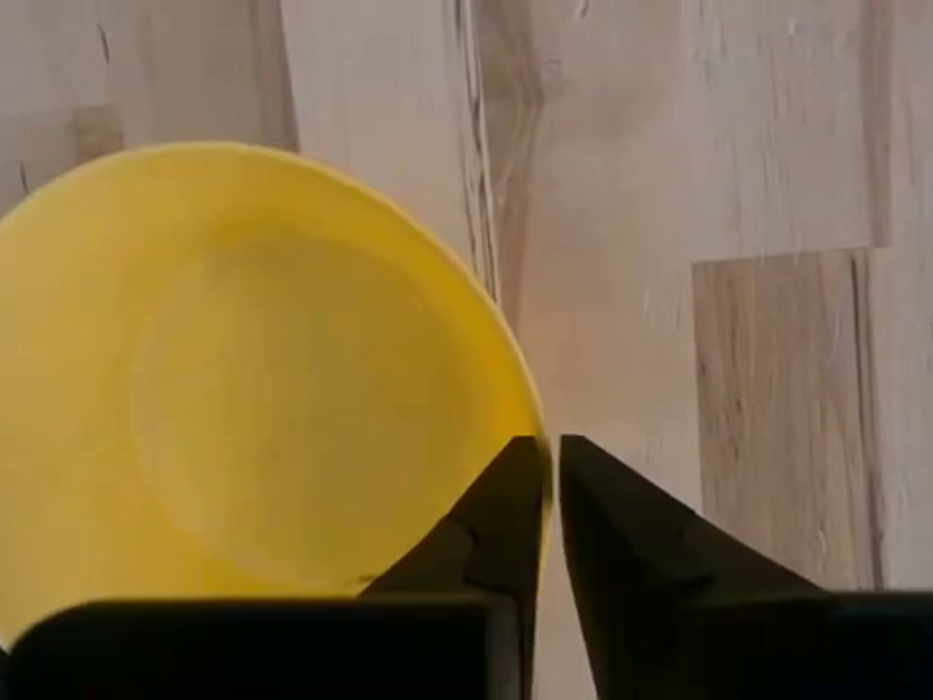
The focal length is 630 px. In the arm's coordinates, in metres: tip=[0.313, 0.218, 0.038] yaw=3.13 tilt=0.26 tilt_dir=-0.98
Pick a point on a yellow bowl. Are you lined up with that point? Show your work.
Yellow bowl: at (226, 391)
Going straight down, the gripper lands at: (560, 399)
Error right in the image ~ -0.082 m
Error up in the image ~ 0.002 m
Image right, in the arm's axes = (cos(yaw), sin(yaw)) = (cos(3.13), sin(3.13)) = (-1.000, 0.012)
Image up, in the arm's axes = (-sin(yaw), cos(yaw)) = (-0.012, -1.000)
Move = error right * image right + error up * image up = -0.082 * (-1.000, 0.012) + 0.002 * (-0.012, -1.000) = (0.082, -0.003) m
Goal = tip + move = (0.313, 0.218) + (0.082, -0.003) = (0.395, 0.215) m
Length of the move = sqrt(0.082**2 + (-0.003)**2) = 0.082 m
Lined up (within 0.02 m)? 0.082 >= 0.02, so no
